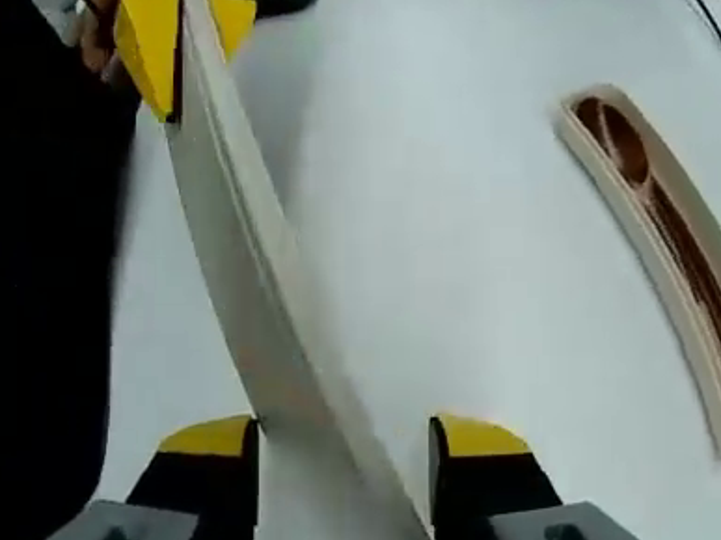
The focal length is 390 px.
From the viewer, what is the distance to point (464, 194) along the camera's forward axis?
0.201 m

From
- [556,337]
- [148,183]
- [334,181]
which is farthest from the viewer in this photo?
[148,183]

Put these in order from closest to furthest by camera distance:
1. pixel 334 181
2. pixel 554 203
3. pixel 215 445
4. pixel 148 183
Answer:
pixel 215 445 → pixel 554 203 → pixel 334 181 → pixel 148 183

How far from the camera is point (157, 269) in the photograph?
0.210 m

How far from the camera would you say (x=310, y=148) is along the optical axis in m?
0.227

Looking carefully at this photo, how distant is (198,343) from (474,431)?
0.145 metres

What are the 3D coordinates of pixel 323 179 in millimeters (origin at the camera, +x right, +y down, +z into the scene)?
(-21, -51, 217)

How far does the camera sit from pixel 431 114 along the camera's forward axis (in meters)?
0.224

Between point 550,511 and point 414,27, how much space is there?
30.7cm

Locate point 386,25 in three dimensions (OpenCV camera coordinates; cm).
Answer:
(2.3, -19.0, 26.5)

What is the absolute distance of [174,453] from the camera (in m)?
0.087

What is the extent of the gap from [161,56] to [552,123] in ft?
0.704

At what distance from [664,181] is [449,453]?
0.199m

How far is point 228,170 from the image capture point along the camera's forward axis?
0.090m

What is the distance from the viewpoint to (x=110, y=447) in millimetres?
171

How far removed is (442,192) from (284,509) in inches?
6.96

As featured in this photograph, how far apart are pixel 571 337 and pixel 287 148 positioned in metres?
0.190

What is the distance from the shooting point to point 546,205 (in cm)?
19.2

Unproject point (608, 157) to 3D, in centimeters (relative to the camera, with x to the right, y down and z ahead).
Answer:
(13.7, -5.9, 17.9)

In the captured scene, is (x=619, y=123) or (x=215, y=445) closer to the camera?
(x=215, y=445)

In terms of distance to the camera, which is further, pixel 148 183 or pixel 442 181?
pixel 148 183

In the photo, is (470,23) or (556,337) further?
(470,23)

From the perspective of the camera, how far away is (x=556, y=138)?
0.207 meters
